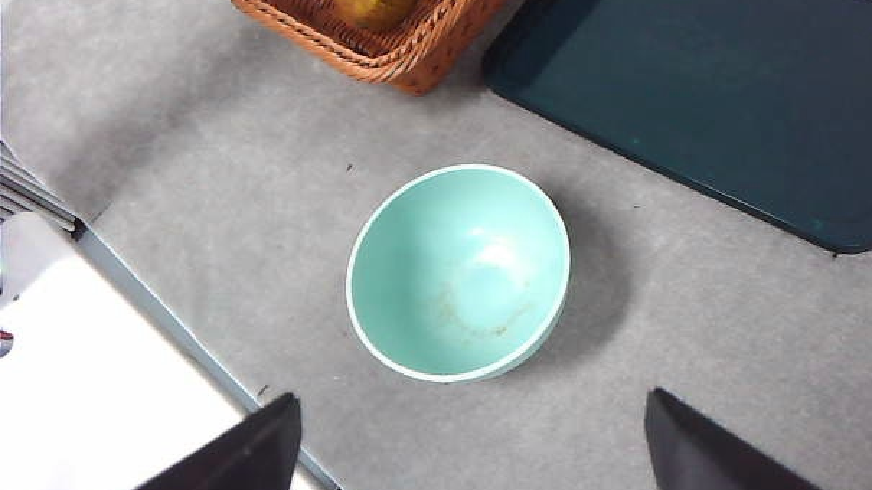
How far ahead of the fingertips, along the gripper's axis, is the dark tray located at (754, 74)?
290mm.
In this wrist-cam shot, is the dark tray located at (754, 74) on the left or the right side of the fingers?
Right.
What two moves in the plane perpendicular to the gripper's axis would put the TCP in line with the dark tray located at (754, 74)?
Right by 165mm and up by 33mm.
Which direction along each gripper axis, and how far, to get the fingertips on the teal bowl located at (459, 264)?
Left by 9mm, down by 74mm and forward by 259mm.
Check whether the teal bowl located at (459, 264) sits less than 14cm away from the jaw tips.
No.
